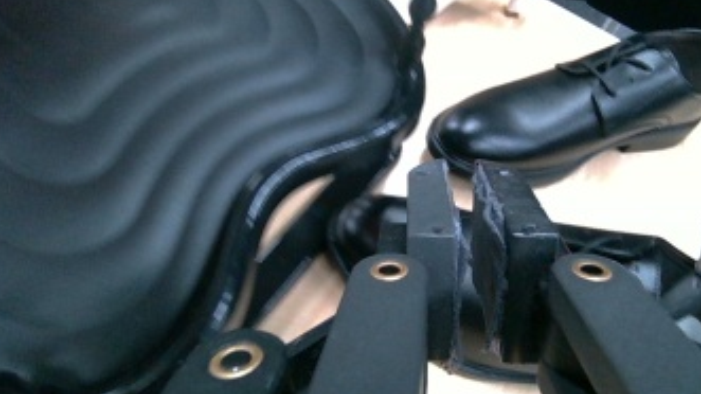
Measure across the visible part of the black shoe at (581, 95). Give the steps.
Real span: about 7.8 cm
Endpoints: (569, 61), (601, 149)
Span in the image = sqrt((601 - 569)^2 + (149 - 61)^2) = 94 px
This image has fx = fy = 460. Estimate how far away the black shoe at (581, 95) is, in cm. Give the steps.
Distance = focal length * real span / span in the image = 460 * 7.8 / 94 = 38.2 cm
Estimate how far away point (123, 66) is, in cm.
23.0
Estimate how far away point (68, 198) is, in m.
0.199
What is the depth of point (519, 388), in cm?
30.7
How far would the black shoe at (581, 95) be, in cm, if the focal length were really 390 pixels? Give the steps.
Distance = focal length * real span / span in the image = 390 * 7.8 / 94 = 32.4 cm
